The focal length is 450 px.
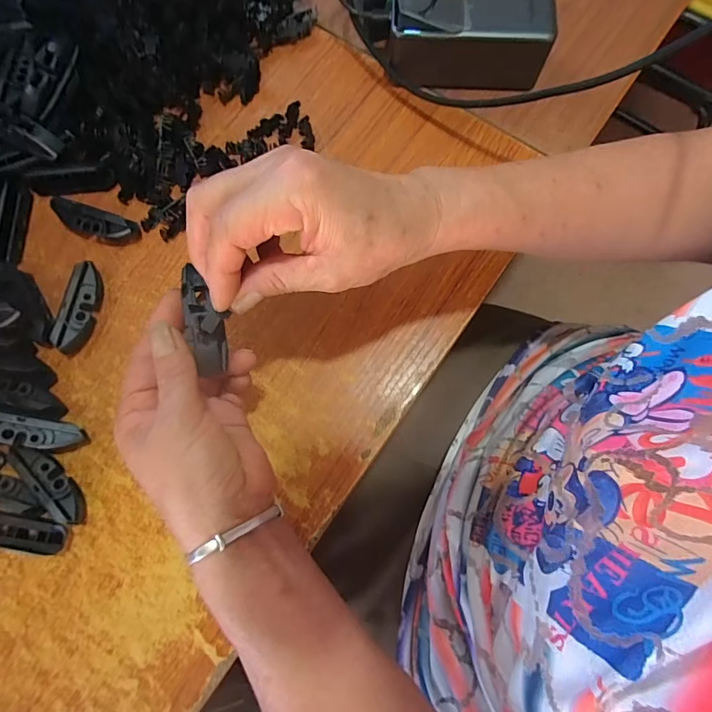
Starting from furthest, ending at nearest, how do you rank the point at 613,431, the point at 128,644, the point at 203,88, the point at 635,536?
the point at 203,88, the point at 128,644, the point at 613,431, the point at 635,536

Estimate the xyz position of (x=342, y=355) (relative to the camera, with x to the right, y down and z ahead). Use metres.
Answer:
(-0.010, 0.000, 0.345)

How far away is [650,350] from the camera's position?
0.807 feet

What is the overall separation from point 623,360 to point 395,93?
0.298 meters

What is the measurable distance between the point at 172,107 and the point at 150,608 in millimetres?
401

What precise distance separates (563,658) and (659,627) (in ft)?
0.153

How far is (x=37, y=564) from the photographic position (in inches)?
12.47

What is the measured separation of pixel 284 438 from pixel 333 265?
0.507ft

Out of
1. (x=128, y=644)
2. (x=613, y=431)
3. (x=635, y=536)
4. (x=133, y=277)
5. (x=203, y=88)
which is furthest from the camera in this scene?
(x=203, y=88)

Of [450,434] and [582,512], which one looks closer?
[582,512]

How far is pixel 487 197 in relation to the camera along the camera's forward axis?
0.794 ft

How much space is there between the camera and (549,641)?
0.203 metres

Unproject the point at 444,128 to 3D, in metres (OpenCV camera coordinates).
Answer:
(0.077, -0.197, 0.388)

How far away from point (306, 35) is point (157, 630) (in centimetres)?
50.3

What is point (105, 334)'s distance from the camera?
355 mm

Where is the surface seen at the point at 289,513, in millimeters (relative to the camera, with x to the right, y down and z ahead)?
(-47, 112, 316)

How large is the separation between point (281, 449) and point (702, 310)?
10.61 inches

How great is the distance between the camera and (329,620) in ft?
0.797

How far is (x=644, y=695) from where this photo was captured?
6.45 inches

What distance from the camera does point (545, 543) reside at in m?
0.229

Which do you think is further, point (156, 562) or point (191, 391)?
point (156, 562)

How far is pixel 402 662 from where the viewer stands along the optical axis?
0.353 m
